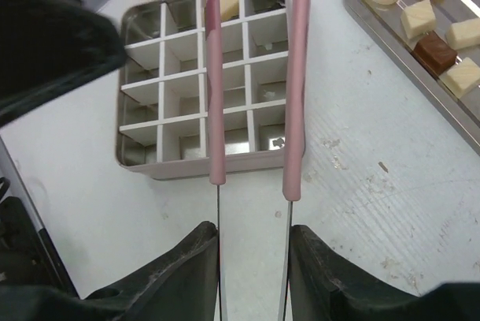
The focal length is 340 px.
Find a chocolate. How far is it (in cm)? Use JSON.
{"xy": [433, 53], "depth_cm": 31.4}
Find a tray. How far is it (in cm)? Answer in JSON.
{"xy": [161, 120], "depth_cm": 33.3}
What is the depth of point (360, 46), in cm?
34.8
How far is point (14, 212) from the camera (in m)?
0.420
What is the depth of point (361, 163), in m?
0.328
